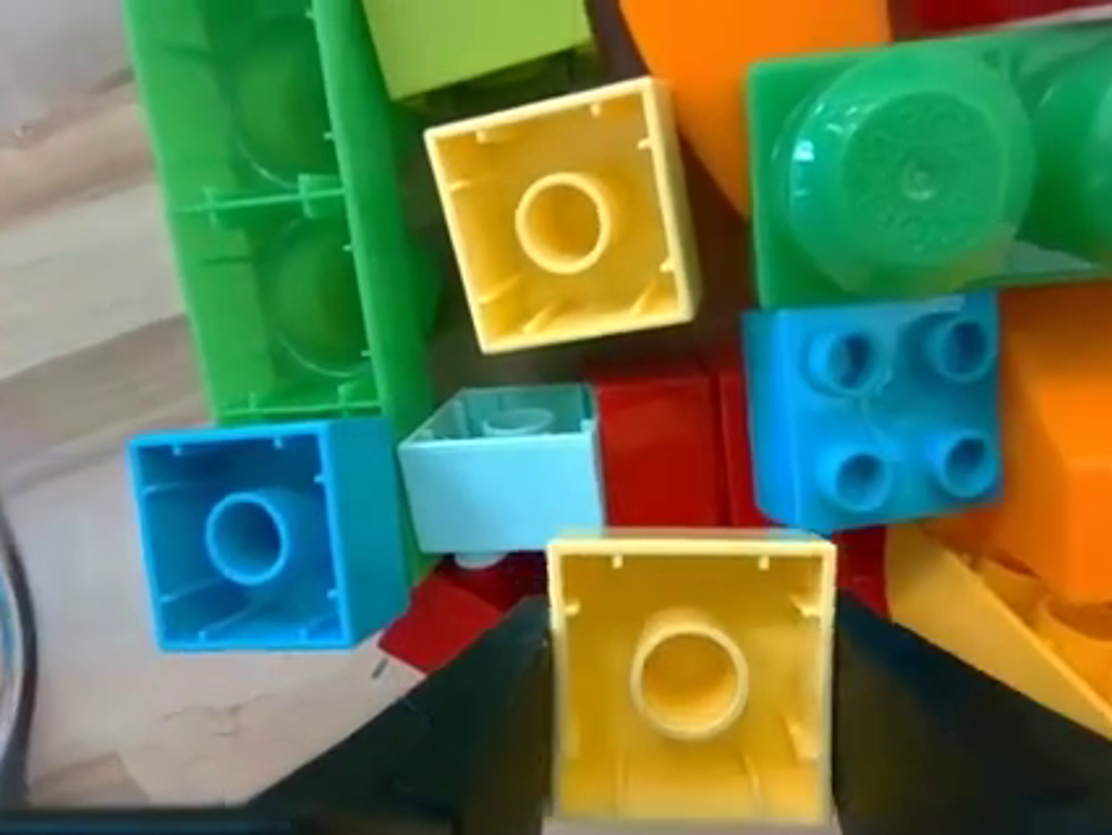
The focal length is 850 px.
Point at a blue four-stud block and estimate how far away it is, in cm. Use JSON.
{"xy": [872, 375], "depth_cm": 11.3}
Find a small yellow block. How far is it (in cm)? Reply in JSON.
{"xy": [558, 171], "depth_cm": 11.9}
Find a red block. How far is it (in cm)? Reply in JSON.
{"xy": [658, 401], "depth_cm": 14.1}
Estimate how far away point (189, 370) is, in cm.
18.1
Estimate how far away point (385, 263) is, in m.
0.129
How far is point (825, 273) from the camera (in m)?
0.103
